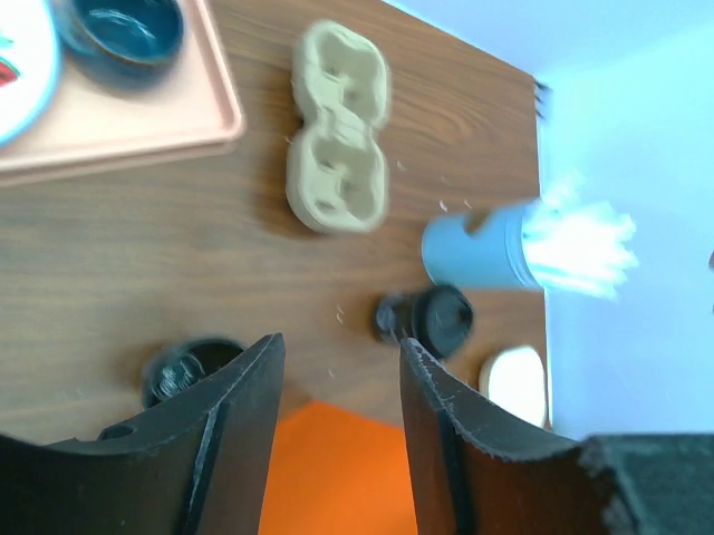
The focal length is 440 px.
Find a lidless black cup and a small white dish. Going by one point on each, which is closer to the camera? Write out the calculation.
Lidless black cup: pixel (437, 314), depth ~ 46.4 cm
Small white dish: pixel (30, 61), depth ~ 32.0 cm
Depths: 32.0 < 46.4
Answer: small white dish
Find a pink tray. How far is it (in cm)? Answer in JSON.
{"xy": [93, 130], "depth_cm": 35.4}
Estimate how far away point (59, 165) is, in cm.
34.3
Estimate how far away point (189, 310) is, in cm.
41.1
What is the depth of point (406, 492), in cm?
29.8
